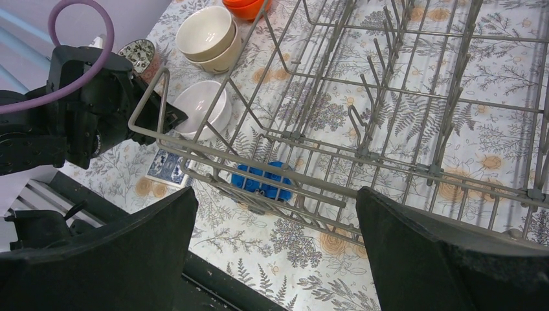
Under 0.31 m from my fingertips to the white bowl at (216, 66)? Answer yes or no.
no
